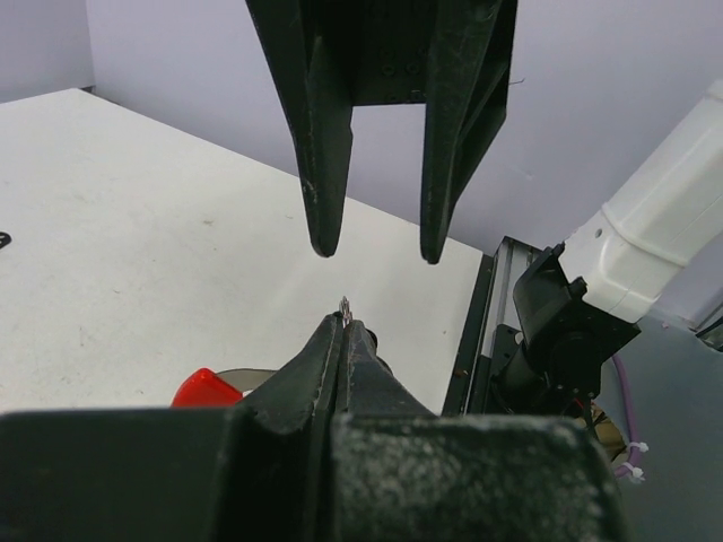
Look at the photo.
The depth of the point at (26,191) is 48.6 cm.
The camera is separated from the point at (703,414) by 47.2 cm.
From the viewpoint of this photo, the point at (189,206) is 53.8 cm away.
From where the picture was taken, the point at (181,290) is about 42.6 cm away.
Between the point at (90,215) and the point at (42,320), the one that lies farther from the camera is the point at (90,215).
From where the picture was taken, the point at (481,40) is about 12.5 cm away.
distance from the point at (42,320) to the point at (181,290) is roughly 11.3 cm
